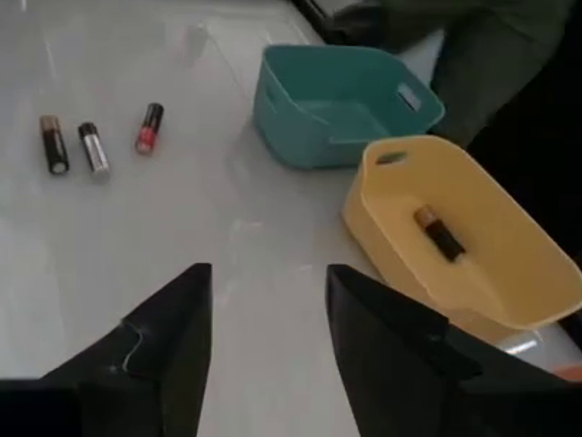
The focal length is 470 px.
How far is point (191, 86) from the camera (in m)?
0.429
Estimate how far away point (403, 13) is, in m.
0.594
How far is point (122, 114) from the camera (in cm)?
38.1
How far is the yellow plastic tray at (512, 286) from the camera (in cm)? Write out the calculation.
Real size ≈ 15.9 cm
Edge pixels: (364, 155), (536, 327)
Apparent size = √((536 - 364)² + (327 - 155)²) = 243 px
Depth = focal length · real size / apparent size = 470 · 15.9 / 243 = 30.8 cm
